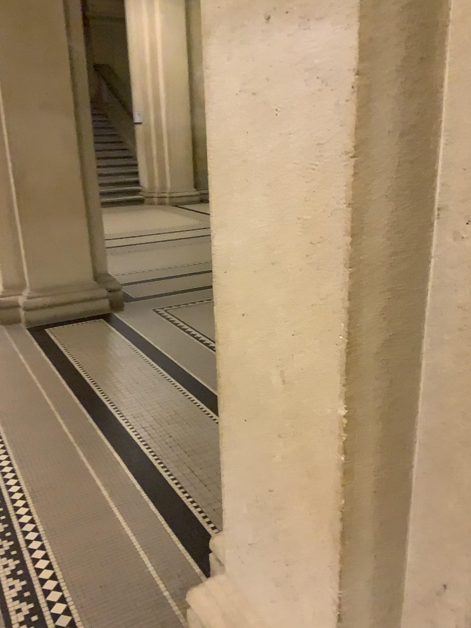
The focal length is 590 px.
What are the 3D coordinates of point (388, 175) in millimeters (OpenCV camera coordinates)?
(258, -234, 990)

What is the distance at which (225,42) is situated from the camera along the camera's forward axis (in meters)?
1.22

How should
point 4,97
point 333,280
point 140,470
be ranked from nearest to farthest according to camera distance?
point 333,280 → point 140,470 → point 4,97

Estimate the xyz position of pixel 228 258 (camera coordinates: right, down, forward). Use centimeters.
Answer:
(-2, -13, 138)

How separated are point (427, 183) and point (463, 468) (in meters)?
0.53

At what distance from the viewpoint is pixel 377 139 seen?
0.96 m

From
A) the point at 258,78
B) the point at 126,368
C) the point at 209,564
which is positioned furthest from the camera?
the point at 126,368

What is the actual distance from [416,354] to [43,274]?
14.2 ft

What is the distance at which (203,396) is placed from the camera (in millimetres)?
3576

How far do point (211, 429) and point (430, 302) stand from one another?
7.30ft

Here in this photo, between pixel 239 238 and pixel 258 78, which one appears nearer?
pixel 258 78

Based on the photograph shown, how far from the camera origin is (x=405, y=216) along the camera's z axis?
40.7 inches

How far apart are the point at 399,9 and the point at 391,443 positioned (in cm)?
78

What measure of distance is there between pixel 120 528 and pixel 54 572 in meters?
0.31

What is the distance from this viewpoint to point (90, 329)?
4688 mm

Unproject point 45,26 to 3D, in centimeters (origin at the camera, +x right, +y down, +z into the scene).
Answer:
(-143, -217, 443)

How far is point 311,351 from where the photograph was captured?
114cm

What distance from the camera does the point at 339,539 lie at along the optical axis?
1196 millimetres

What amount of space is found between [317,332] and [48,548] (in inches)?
67.2

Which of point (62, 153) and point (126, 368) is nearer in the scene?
point (126, 368)

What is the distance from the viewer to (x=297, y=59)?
1018 millimetres

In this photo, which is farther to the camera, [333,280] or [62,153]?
[62,153]

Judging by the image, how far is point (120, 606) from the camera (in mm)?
2000
